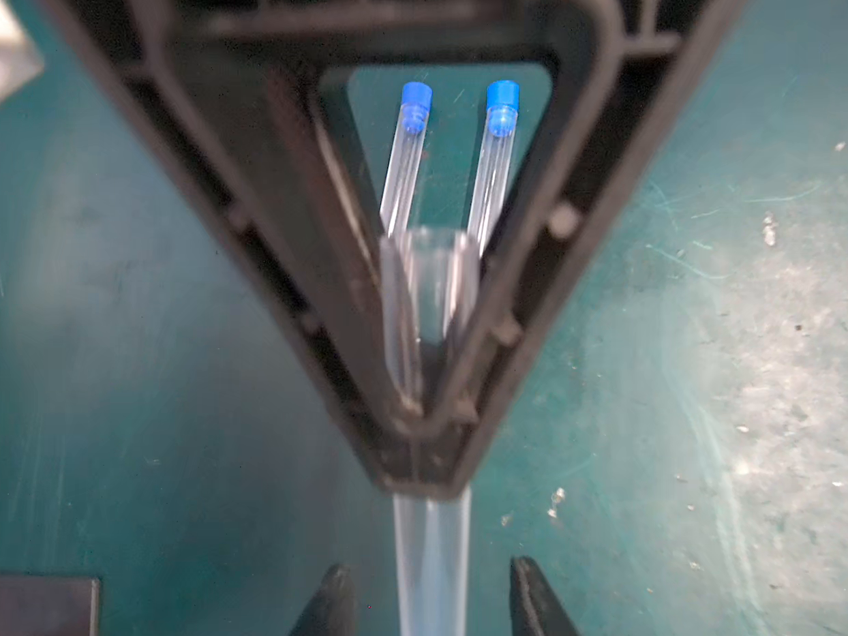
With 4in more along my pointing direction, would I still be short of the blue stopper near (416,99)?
yes
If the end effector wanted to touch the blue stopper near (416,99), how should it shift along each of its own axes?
0.2in to the left / 2.9in up / 7.5in forward
